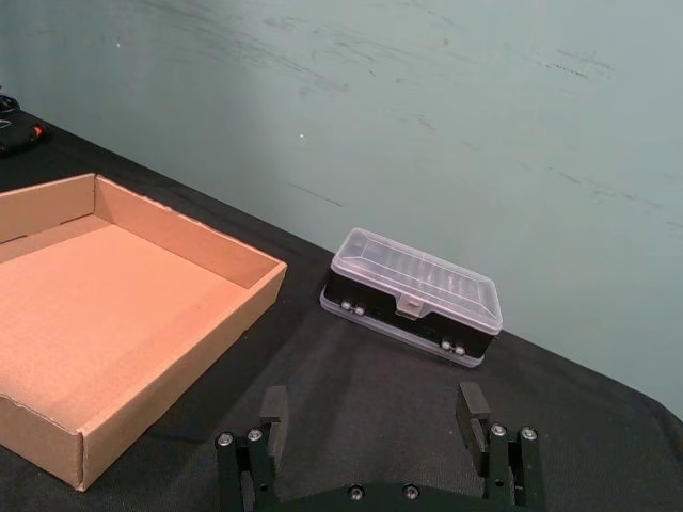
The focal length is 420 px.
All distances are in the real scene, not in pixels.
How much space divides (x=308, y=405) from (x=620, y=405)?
1.040 ft

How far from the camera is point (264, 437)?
5.32 inches

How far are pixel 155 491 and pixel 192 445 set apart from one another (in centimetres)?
3.0

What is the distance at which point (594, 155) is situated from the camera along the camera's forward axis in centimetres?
58.8

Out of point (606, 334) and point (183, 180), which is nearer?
point (606, 334)

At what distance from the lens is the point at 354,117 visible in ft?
2.249

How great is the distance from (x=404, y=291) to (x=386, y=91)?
41.4cm

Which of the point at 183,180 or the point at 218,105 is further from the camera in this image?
the point at 183,180

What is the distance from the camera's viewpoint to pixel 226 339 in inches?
11.34

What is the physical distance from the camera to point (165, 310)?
312 millimetres

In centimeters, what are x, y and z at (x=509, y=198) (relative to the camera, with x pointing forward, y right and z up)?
(65.0, 26.2, 9.0)

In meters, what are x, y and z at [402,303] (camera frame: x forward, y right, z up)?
(0.360, 0.053, -0.040)

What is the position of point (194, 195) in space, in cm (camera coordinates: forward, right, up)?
(48.9, -17.0, 7.1)

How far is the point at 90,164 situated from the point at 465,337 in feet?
1.468

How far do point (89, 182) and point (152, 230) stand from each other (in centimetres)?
7.0

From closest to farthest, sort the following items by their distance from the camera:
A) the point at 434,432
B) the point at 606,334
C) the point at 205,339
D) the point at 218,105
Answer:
the point at 205,339
the point at 434,432
the point at 606,334
the point at 218,105

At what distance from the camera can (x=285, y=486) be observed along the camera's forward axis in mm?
228

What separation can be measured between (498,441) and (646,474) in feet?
0.991

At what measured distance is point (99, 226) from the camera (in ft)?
1.237

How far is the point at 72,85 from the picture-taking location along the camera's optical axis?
33.86 inches

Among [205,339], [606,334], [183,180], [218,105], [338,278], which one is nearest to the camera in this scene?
[205,339]

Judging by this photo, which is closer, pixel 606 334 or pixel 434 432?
pixel 434 432

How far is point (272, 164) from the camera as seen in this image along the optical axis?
30.21 inches
